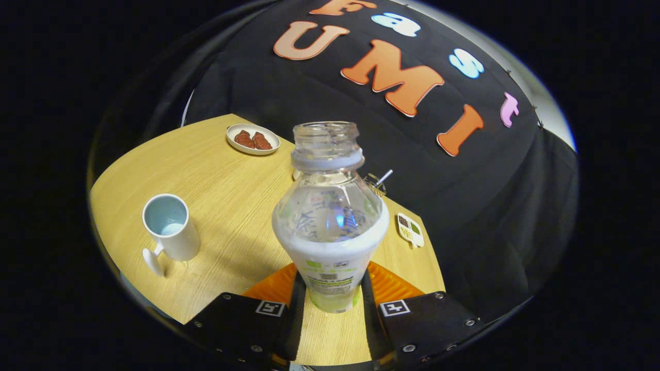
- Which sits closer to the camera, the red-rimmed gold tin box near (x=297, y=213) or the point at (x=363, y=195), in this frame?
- Not visible.
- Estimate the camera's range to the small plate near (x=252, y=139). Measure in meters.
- Around 0.53 m.
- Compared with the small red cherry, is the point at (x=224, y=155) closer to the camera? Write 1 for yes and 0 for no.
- No small red cherry visible.
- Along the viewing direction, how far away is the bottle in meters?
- Around 0.07 m.
